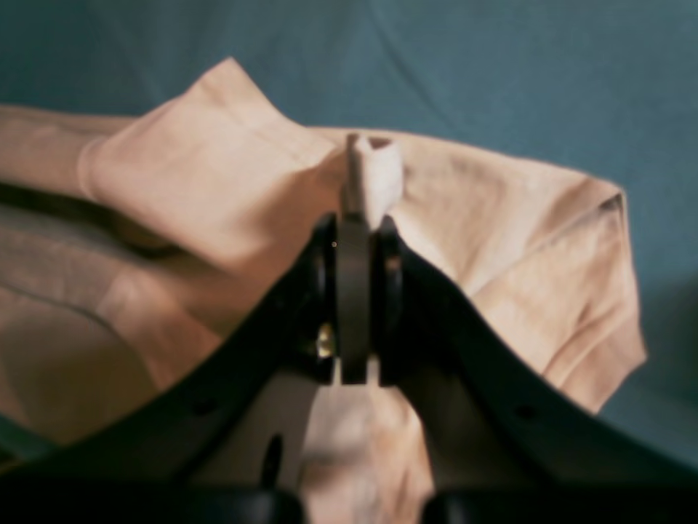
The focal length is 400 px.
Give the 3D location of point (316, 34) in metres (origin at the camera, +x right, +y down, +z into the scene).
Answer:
(-0.016, -0.117, 0.205)

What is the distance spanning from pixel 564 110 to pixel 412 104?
0.230 feet

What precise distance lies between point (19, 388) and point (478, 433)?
10.64 inches

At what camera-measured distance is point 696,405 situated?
0.164 m

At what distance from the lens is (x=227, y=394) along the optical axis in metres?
0.061

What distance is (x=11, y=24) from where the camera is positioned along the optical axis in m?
0.253

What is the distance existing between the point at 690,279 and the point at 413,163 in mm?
131

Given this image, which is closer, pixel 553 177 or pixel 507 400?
pixel 507 400

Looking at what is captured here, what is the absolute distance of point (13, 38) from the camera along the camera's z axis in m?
0.252

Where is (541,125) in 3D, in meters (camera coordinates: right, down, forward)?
(0.089, -0.063, 0.181)

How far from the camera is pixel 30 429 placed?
0.759ft

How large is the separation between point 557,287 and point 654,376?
0.184 ft

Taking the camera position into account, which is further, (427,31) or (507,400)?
(427,31)

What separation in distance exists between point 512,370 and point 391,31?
0.188 m

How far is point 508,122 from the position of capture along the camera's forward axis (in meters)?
0.184

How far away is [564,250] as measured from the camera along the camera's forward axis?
175 millimetres

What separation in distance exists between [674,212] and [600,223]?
0.103 ft

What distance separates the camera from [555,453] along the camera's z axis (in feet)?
0.157

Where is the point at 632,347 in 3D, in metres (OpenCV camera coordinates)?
(0.125, 0.038, 0.169)

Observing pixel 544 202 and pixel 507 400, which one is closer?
pixel 507 400

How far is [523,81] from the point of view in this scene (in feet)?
0.601
